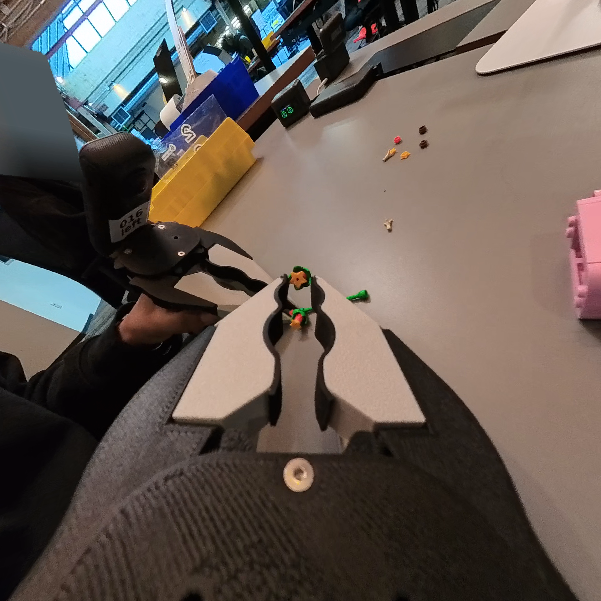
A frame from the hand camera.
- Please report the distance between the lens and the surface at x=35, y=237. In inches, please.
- 35.7 in.
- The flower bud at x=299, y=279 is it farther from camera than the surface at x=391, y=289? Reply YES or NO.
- NO
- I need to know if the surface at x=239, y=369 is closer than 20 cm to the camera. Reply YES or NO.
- YES
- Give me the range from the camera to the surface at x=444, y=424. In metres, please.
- 0.063 m or so.
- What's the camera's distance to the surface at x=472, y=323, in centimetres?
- The depth is 14.2 cm.
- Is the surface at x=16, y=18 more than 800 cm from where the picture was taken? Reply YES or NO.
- NO
